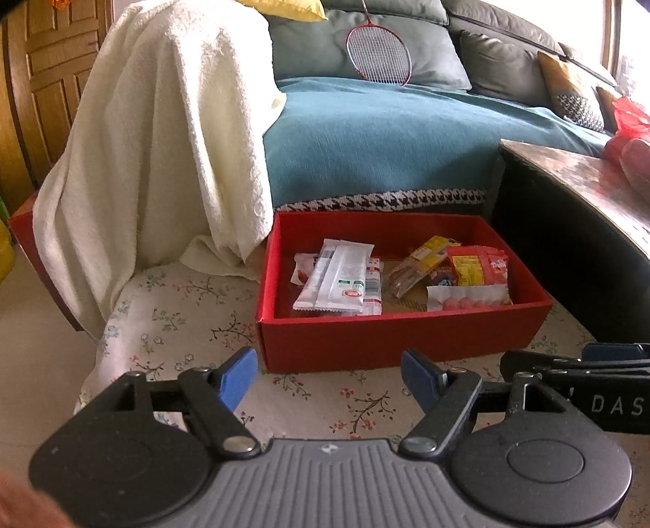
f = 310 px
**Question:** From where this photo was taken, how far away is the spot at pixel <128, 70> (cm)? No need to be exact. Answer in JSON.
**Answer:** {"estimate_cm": 23}

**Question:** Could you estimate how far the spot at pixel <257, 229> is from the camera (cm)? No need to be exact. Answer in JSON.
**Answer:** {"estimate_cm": 32}

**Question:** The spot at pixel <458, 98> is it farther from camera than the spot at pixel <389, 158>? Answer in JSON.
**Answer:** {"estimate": true}

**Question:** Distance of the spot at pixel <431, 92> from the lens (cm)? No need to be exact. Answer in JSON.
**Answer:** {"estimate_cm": 70}

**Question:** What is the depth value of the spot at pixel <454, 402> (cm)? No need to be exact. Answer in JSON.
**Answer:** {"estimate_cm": 7}

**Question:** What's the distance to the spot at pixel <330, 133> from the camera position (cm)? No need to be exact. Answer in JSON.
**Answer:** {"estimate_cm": 36}

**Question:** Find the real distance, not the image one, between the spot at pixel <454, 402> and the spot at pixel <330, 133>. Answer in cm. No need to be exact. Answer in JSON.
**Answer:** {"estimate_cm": 35}

